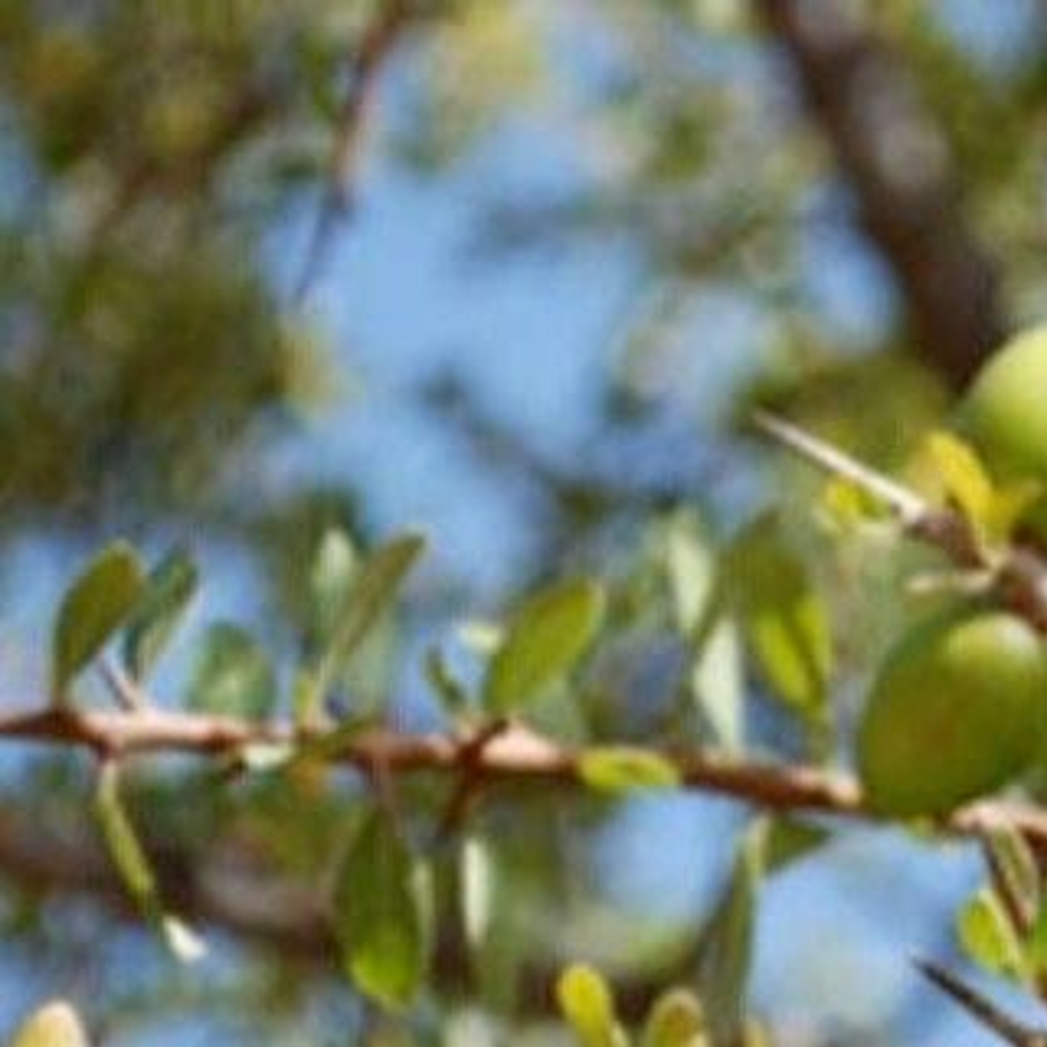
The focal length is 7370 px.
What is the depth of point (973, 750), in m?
0.799
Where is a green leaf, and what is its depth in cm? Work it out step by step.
Pixel: (734, 934)
Edges: (718, 1038), (760, 819)
Size in pixels = √((760 − 718)² + (1038 − 819)²) = 223 px
Actual size ≈ 2.6 cm
Depth = focal length × actual size / size in pixels = 7370 × 2.6 / 223 = 85.9 cm
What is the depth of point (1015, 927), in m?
0.740
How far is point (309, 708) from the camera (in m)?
0.843
